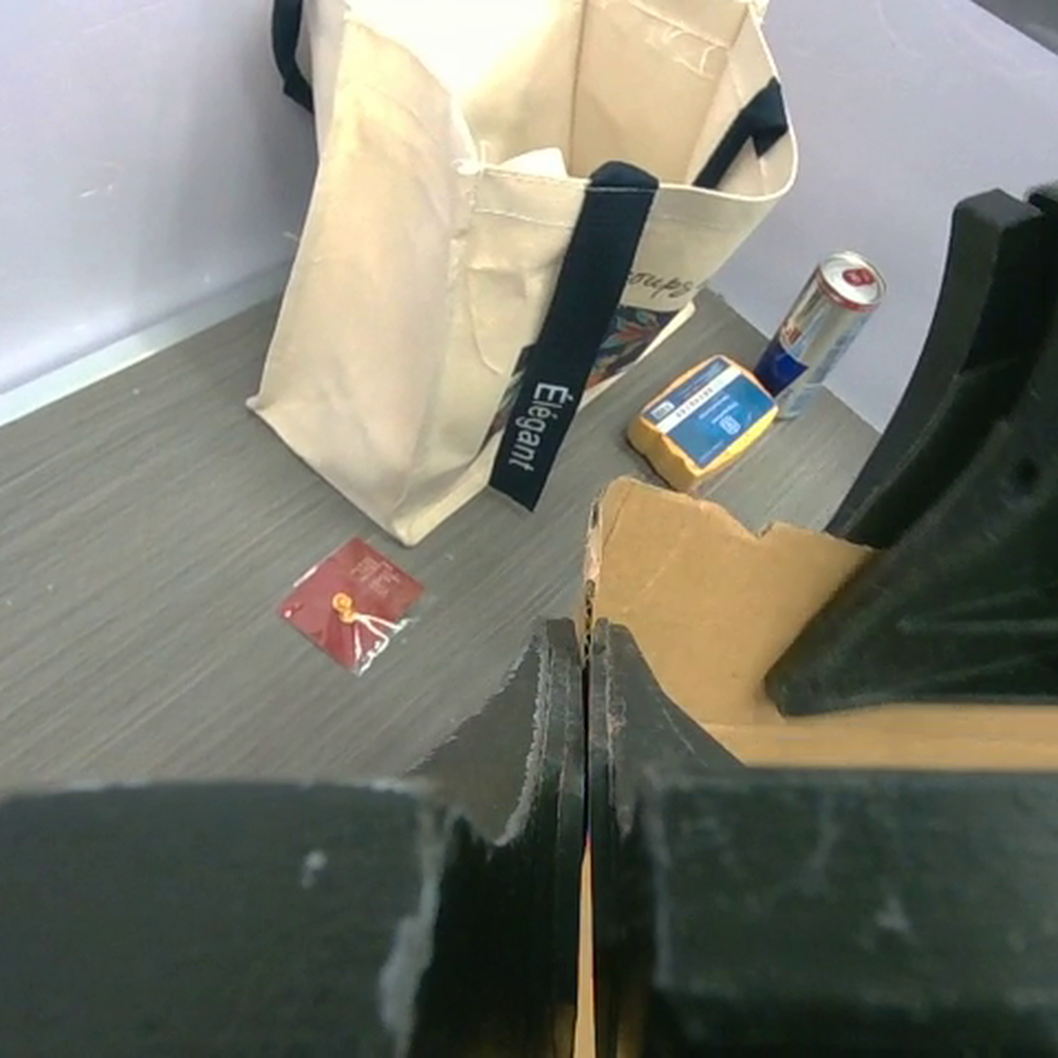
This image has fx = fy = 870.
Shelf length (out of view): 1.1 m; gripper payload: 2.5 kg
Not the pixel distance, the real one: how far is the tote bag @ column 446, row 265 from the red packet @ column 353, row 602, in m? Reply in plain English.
The distance from the tote bag @ column 446, row 265 to the red packet @ column 353, row 602 is 0.220 m.
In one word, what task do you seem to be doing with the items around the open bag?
Packing
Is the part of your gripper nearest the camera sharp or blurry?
Blurry
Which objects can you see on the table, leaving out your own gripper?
Bag, can, yellow-and-blue pack, red packet, cardboard
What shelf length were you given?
1.1 m
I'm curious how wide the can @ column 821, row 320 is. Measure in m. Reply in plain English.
In reality, the can @ column 821, row 320 is 0.049 m wide.
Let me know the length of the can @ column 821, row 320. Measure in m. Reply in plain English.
Along its longest axis, the can @ column 821, row 320 measures 0.121 m.
